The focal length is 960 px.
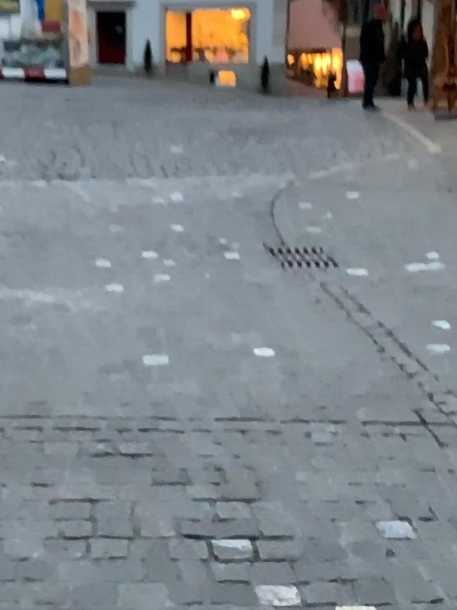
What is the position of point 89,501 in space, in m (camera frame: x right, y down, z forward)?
(-0.40, 0.56, 2.79)

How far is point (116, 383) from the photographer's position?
3.79 meters

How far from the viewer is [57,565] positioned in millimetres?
2442

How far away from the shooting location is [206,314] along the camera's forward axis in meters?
4.58

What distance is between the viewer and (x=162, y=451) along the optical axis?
3.17 metres

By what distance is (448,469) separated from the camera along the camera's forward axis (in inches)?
124

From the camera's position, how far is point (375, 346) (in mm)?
4343

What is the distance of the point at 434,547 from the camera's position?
2676 mm

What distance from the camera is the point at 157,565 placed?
2478mm

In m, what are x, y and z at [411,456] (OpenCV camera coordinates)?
(0.59, 0.48, 3.25)

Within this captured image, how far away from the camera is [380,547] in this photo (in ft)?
8.72
